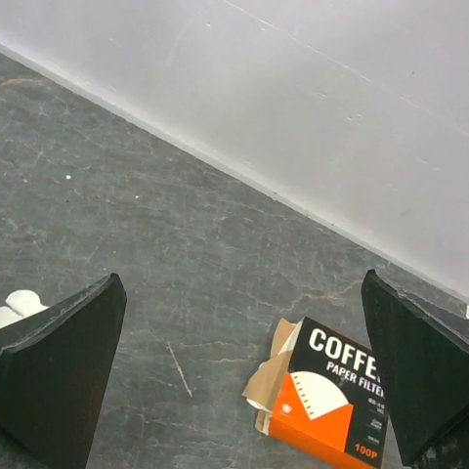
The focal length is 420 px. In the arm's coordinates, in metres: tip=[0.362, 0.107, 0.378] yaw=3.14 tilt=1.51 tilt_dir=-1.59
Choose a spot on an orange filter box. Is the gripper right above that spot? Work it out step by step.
Orange filter box: pixel (314, 391)
Going straight down, the gripper lands at: (142, 447)
Error right in the image ≈ 0.175 m
Error up in the image ≈ 0.056 m
Image right, in the arm's axes = (cos(yaw), sin(yaw)) = (cos(3.14), sin(3.14)) = (-1.000, 0.002)
Image up, in the arm's axes = (-sin(yaw), cos(yaw)) = (-0.002, -1.000)
Move = error right × image right + error up × image up = 0.175 × (-1.000, 0.002) + 0.056 × (-0.002, -1.000) = (-0.175, -0.056) m
New position = tip + move = (0.362, 0.107) + (-0.175, -0.056) = (0.187, 0.051) m
Distance to move = √((-0.175)² + (-0.056)²) = 0.184 m
Lined up (within 0.02 m)? 0.184 ≥ 0.02, so no
